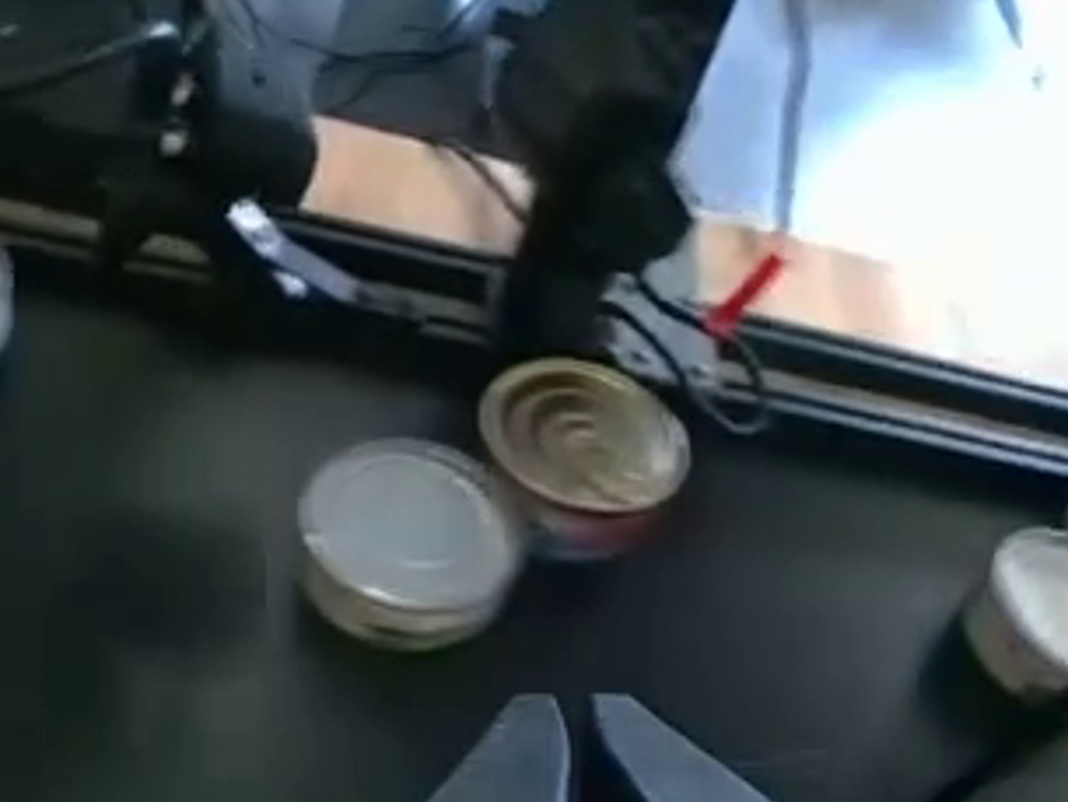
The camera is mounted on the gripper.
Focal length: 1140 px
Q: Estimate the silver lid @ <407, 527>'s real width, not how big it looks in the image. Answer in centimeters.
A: 8.3 cm
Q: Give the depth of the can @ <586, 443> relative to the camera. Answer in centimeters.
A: 48.7 cm
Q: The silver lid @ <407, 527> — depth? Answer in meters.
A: 0.445 m
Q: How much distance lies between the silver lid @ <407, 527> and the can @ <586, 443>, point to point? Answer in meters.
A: 0.093 m
